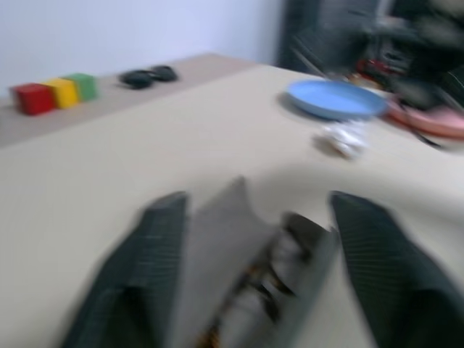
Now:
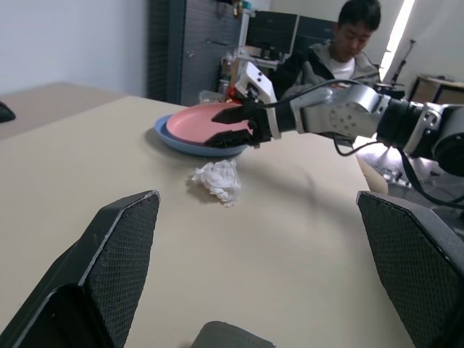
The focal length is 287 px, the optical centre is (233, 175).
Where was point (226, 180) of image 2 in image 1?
[351, 138]
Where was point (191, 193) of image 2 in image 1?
[316, 148]
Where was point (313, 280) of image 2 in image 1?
[432, 233]
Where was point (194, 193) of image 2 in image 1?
[320, 147]
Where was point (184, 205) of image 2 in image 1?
[310, 154]
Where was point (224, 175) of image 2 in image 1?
[350, 133]
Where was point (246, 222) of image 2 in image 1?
[368, 176]
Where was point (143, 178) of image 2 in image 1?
[275, 130]
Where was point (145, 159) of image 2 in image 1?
[277, 116]
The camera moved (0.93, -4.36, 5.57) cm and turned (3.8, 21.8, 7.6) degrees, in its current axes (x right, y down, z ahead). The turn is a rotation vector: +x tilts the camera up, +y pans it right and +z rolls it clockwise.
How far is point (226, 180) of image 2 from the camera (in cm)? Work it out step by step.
Same point in image 1: (351, 138)
Lens distortion: small
With the camera's turn undone = (351, 138) rotated by (-3.8, -21.8, -7.6) degrees = (232, 152)
Disparity in y = 152 − 180 = -28 px
Pixels from centre = 152 − 175 = -23 px
Depth = (focal length × move down − pixels from centre × move ahead) / disparity = (287 × (-4.36) − (-23) × 5.57) / (-28) = (-1251.32 − (-128.11)) / (-28) = -1123.21 / (-28) = 40.1 cm
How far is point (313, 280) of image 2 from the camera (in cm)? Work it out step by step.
Same point in image 1: (432, 233)
Lens distortion: small
With the camera's turn undone = (432, 233) rotated by (-3.8, -21.8, -7.6) degrees = (306, 226)
Disparity in y = 226 − 280 = -54 px
Pixels from centre = 226 − 175 = 51 px
Depth = (focal length × move down − pixels from centre × move ahead) / disparity = (287 × (-4.36) − 51 × 5.57) / (-54) = (-1251.32 − 284.07) / (-54) = -1535.39 / (-54) = 28.4 cm
